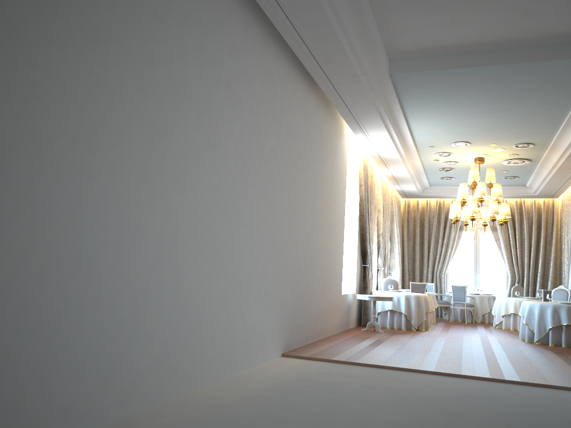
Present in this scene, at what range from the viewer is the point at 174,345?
437 cm

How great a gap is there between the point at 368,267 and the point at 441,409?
7550mm

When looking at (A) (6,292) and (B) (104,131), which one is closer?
(A) (6,292)

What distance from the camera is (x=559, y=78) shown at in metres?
7.58

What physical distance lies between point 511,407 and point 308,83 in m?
5.37

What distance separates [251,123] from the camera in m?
5.85

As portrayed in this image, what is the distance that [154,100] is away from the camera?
404cm

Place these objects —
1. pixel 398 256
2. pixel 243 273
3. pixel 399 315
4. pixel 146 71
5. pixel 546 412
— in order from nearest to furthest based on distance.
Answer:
pixel 146 71, pixel 546 412, pixel 243 273, pixel 399 315, pixel 398 256

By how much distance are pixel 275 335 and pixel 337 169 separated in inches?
164

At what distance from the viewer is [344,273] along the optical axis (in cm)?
1164

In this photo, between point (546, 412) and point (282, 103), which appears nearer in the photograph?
point (546, 412)

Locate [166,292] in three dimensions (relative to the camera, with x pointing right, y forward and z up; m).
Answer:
(-1.02, 4.24, -0.68)

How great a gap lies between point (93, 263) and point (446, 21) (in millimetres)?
5512

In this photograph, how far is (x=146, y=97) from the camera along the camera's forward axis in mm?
3941

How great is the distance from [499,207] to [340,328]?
5317 millimetres

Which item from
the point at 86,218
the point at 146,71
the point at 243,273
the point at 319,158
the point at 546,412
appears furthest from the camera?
the point at 319,158

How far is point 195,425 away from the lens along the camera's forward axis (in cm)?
364

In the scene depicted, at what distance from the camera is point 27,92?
2879 mm

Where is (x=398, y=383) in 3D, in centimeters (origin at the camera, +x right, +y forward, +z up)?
(128, 557, -191)

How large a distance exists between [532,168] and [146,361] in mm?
12322

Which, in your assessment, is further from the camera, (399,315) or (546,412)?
(399,315)

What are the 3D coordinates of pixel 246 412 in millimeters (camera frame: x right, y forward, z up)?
(-317, 4049, -1628)

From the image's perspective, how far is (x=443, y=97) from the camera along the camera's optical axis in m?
8.60
